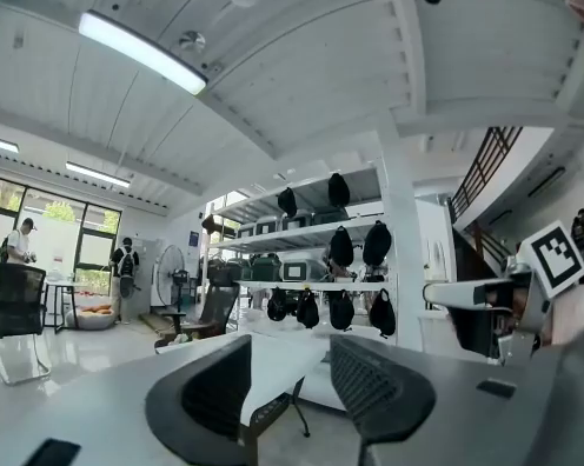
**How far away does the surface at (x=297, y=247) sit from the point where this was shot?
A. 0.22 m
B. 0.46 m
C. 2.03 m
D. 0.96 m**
C. 2.03 m

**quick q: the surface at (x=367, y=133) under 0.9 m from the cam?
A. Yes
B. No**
B. No

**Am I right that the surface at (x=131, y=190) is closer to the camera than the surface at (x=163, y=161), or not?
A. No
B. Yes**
A. No

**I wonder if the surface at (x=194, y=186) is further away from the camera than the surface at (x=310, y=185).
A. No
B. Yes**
B. Yes

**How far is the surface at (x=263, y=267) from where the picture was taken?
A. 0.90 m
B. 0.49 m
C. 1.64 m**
C. 1.64 m

